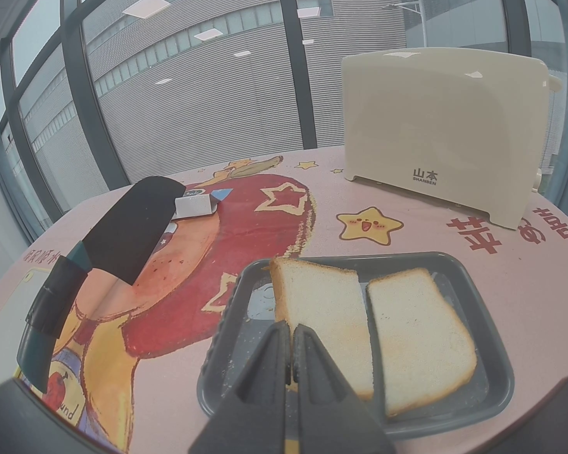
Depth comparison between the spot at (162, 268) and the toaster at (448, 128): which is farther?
spot at (162, 268)
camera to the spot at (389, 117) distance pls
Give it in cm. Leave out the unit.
18.3
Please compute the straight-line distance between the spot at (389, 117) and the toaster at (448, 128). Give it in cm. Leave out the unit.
6.3
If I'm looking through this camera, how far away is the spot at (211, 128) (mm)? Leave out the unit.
1093
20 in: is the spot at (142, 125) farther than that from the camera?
yes
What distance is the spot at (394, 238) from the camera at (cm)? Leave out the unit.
16.4
